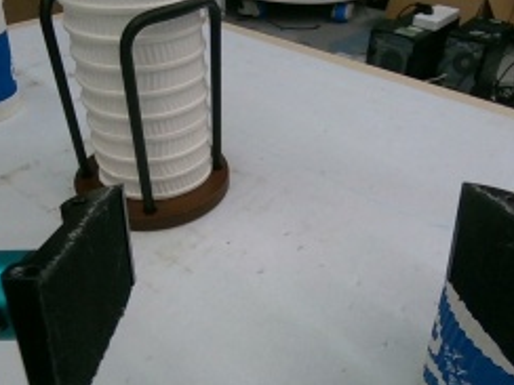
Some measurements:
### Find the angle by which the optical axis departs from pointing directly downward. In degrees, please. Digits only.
55

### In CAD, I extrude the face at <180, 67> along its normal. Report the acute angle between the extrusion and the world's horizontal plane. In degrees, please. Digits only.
1

